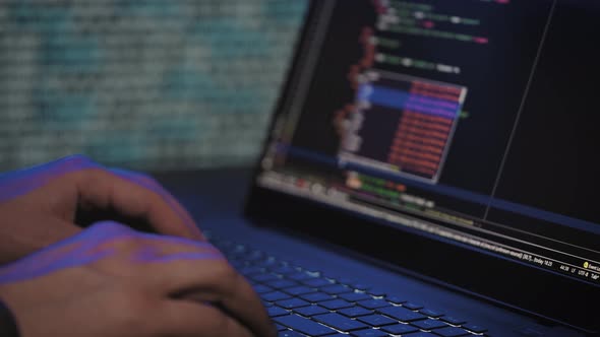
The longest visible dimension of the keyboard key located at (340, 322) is 15 mm.
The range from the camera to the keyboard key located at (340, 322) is 291 mm.
